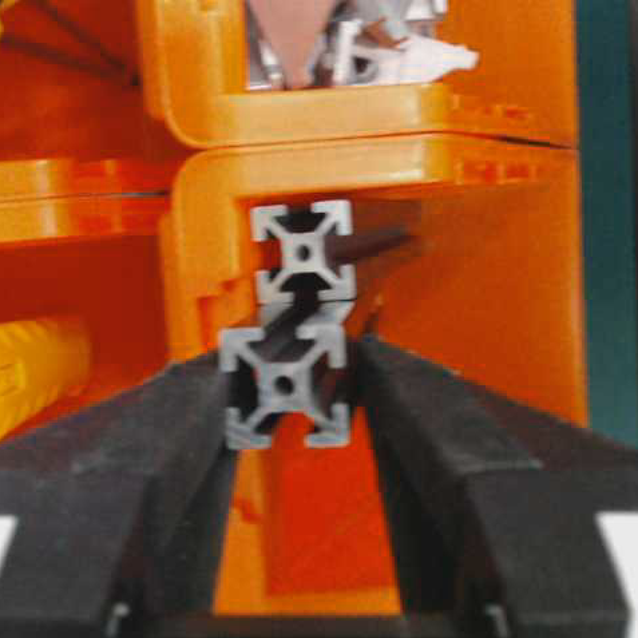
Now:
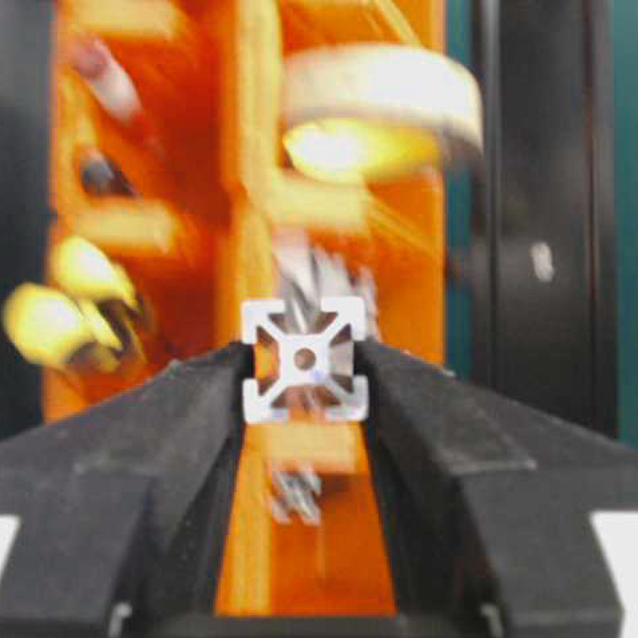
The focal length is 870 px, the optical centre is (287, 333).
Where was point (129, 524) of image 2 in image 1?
on the gripper
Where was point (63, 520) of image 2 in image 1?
on the gripper
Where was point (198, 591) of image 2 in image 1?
on the gripper
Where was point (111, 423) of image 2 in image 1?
on the gripper
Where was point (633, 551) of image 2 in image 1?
on the gripper
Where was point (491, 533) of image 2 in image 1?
on the gripper
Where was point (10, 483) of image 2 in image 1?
on the gripper
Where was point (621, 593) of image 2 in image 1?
on the gripper
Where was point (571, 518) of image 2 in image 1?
on the gripper
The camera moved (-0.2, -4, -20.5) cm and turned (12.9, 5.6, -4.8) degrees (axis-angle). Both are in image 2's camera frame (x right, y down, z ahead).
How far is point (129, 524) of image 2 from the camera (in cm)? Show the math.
In image 1: it moves with the camera, so can't triangulate
Estimated depth ≈ 8.1 cm
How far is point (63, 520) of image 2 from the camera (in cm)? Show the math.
In image 1: it moves with the camera, so can't triangulate
Estimated depth ≈ 7.9 cm
